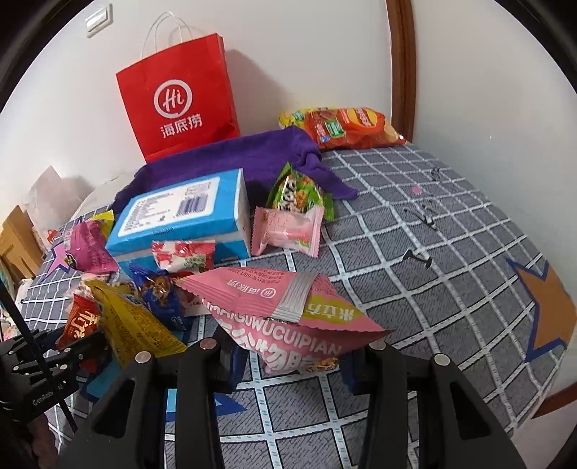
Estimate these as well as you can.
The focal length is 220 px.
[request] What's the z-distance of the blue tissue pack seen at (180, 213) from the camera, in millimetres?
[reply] 185 millimetres
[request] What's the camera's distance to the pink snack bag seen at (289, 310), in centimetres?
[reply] 7.3 centimetres
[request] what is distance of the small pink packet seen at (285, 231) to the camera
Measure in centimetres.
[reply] 20.6 centimetres
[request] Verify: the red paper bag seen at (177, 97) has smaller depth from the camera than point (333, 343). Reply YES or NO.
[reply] NO
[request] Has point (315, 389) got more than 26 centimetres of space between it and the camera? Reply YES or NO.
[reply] NO
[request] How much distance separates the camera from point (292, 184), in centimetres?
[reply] 22.0 centimetres
